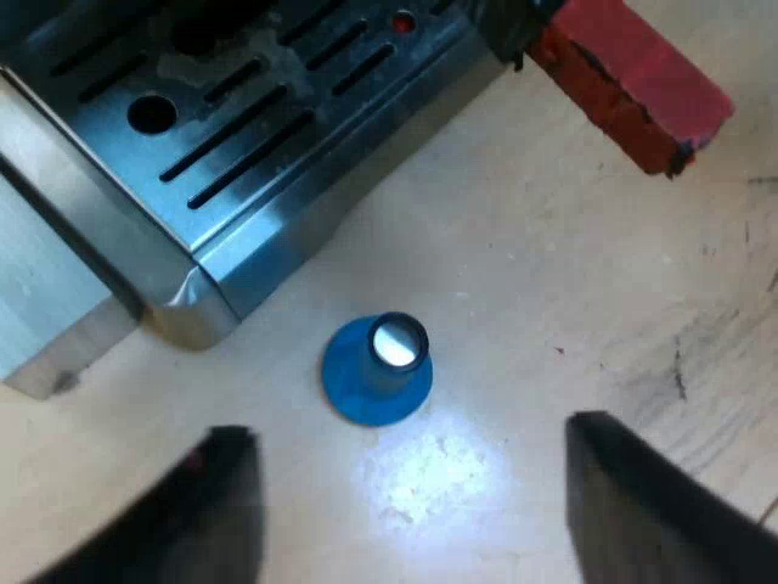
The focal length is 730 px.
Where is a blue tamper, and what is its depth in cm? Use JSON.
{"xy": [379, 369], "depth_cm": 27.7}
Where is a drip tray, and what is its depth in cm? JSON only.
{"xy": [243, 134], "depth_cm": 30.3}
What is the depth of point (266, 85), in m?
0.311
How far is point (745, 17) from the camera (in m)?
0.430
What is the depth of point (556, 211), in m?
0.379
